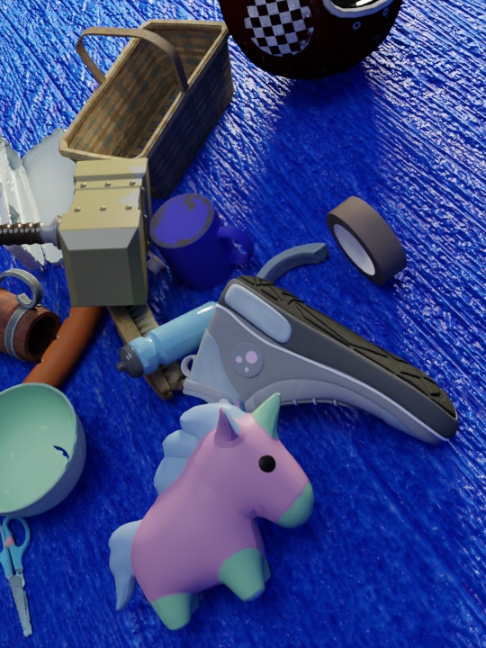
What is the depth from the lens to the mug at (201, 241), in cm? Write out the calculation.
Edge pixels: (161, 204), (231, 274)
True size parallel to the image plane ≈ 11.4 cm
Size in the image = sqrt((231 - 161)^2 + (274 - 204)^2) = 99 px
Focal length ≈ 830 px
Distance from the camera = focal length * true size / size in the image = 830 * 11.4 / 99 = 95.6 cm
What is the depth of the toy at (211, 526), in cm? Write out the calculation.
Edge pixels: (280, 394), (157, 614)
True size parallel to the image plane ≈ 22.8 cm
Size in the image = sqrt((280 - 157)^2 + (614 - 394)^2) = 252 px
Distance from the camera = focal length * true size / size in the image = 830 * 22.8 / 252 = 75.1 cm
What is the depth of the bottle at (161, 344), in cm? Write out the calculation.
Edge pixels: (117, 367), (209, 321)
True size parallel to the image plane ≈ 10.9 cm
Size in the image = sqrt((209 - 117)^2 + (367 - 321)^2) = 103 px
Distance from the camera = focal length * true size / size in the image = 830 * 10.9 / 103 = 87.8 cm
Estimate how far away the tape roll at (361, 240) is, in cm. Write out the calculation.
Edge pixels: (338, 205), (395, 275)
True size parallel to the image plane ≈ 9.5 cm
Size in the image = sqrt((395 - 338)^2 + (275 - 205)^2) = 90 px
Distance from the camera = focal length * true size / size in the image = 830 * 9.5 / 90 = 87.6 cm
